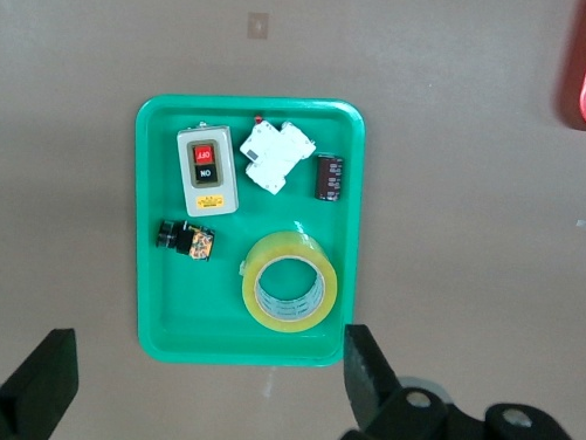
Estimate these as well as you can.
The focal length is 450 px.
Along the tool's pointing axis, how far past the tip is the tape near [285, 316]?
Around 36.6 centimetres.

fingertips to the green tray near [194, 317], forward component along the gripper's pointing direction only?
Around 40.9 centimetres.

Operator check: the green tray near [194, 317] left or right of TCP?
Left.

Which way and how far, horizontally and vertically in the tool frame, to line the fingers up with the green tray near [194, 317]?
5.1 centimetres left; 17.3 centimetres down.

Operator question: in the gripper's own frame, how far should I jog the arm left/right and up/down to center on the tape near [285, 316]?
6.3 centimetres right; 15.3 centimetres down.

